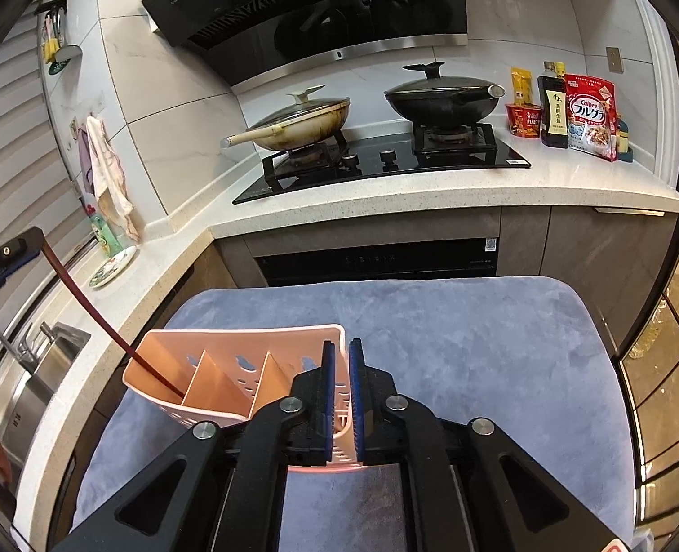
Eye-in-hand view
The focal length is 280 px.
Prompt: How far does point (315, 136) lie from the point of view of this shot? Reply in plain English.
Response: From the lens, point (315, 136) is about 0.681 m away.

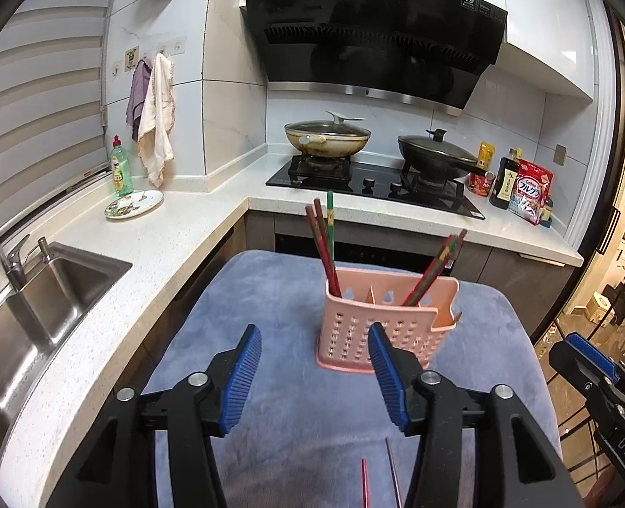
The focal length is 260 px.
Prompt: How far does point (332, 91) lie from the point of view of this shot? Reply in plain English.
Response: From the lens, point (332, 91) is about 0.984 m away.

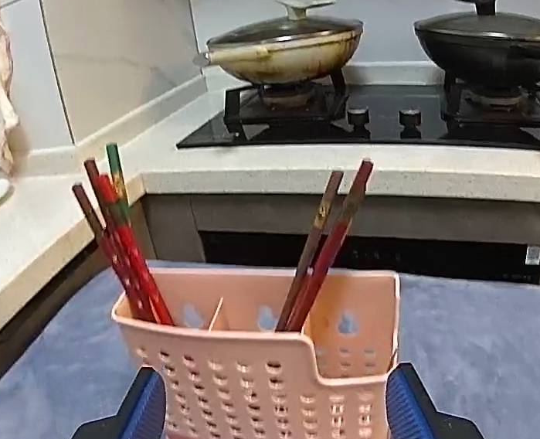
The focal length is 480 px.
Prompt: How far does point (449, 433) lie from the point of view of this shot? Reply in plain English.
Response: From the lens, point (449, 433) is about 0.088 m away.

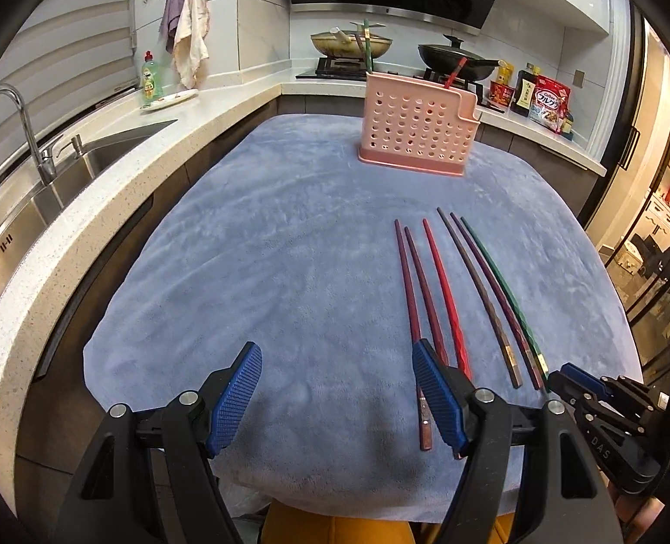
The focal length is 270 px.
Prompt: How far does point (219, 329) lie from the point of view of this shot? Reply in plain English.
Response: From the lens, point (219, 329) is about 0.200 m away.

